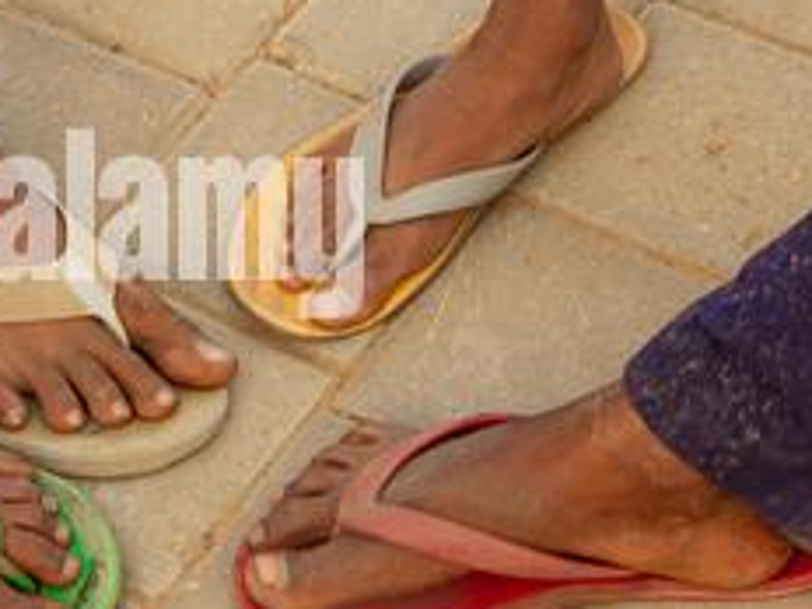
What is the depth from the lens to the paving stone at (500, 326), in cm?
196.0
